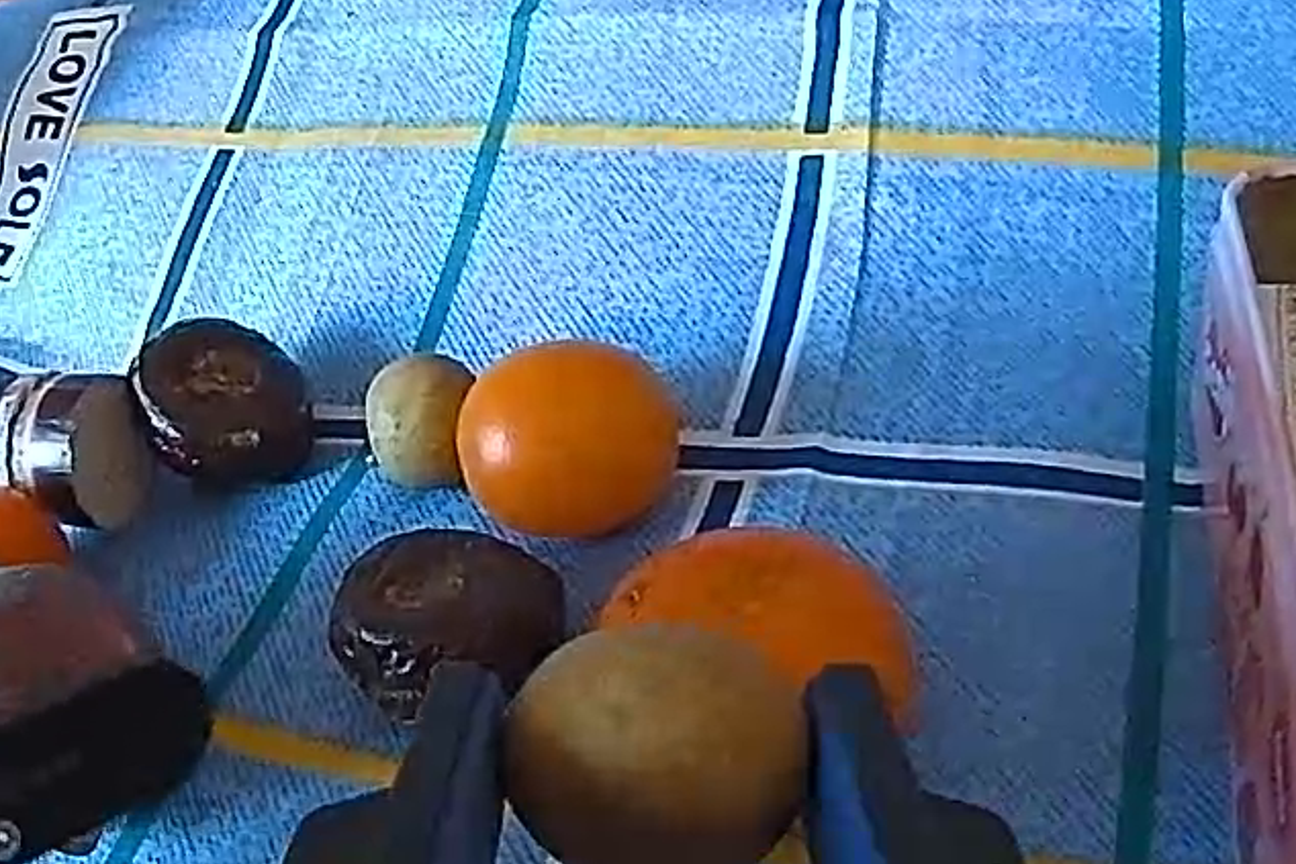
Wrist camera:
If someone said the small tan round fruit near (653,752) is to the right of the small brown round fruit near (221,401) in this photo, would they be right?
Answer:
yes
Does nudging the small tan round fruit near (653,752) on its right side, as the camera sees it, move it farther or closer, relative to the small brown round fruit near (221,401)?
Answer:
closer
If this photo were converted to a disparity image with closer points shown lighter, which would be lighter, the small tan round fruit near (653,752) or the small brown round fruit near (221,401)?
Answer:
the small tan round fruit
